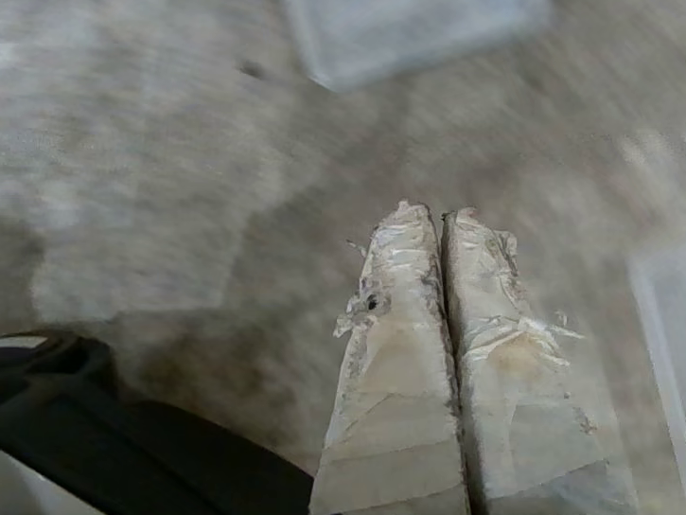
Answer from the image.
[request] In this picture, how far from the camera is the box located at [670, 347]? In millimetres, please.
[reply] I'd estimate 495 millimetres.
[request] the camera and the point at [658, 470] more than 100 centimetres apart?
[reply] no
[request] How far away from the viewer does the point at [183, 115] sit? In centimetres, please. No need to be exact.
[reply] Somewhere near 51 centimetres.
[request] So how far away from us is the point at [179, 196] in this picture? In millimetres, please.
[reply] About 523 millimetres from the camera.
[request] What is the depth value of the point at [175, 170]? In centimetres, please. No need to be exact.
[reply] Maybe 52 centimetres.
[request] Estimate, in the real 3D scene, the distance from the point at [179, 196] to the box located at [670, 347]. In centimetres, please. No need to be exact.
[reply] About 43 centimetres, straight-line.
